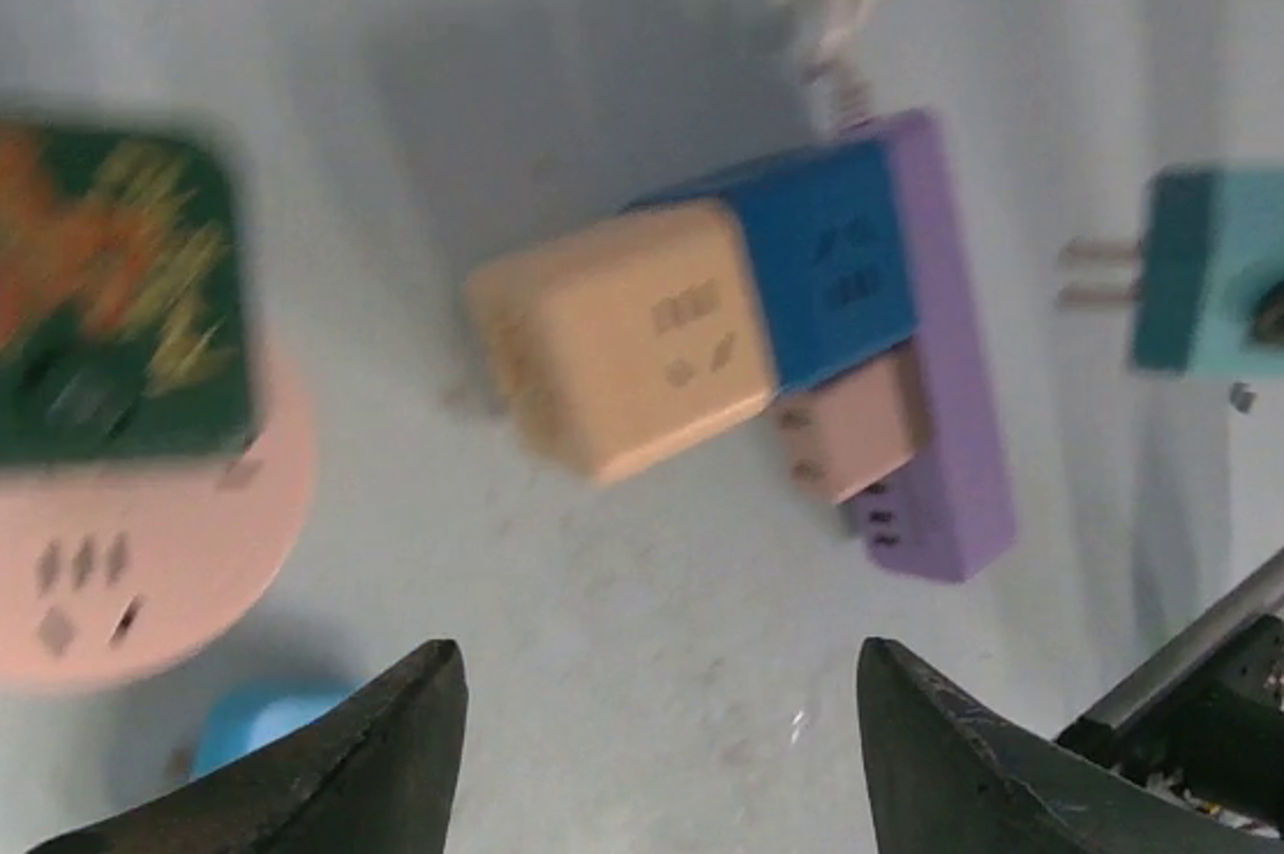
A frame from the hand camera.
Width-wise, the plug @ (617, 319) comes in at 7.1 cm.
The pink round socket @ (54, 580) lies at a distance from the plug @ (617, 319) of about 13.6 cm.
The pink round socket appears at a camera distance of 20.9 cm.
